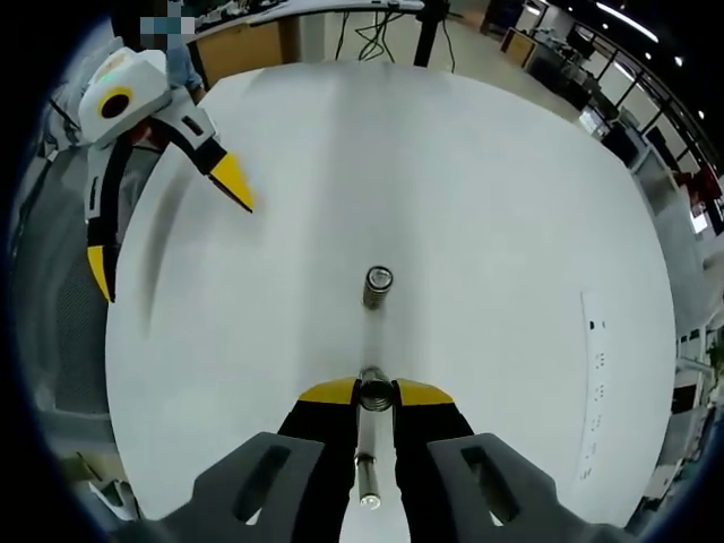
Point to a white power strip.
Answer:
(594, 386)

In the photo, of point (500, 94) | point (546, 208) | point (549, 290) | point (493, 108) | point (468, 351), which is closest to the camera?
point (468, 351)

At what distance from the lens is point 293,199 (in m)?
0.204

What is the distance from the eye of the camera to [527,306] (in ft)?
0.632

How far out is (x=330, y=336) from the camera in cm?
17.1

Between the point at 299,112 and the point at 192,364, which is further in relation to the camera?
the point at 299,112

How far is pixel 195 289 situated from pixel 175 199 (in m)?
0.122

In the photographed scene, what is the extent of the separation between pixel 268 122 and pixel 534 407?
434mm

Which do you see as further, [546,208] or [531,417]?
[546,208]

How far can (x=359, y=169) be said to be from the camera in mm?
221

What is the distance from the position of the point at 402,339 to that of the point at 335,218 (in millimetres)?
114

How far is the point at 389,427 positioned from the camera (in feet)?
0.501

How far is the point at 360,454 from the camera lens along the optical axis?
0.144 metres

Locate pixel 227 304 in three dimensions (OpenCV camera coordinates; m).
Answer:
(-0.117, 0.023, 0.169)

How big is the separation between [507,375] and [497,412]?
1.35 inches

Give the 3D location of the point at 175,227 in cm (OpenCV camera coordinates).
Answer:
(-20.4, -5.1, 18.5)

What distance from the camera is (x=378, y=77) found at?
11.59 inches

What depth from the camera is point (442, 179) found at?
22.7cm
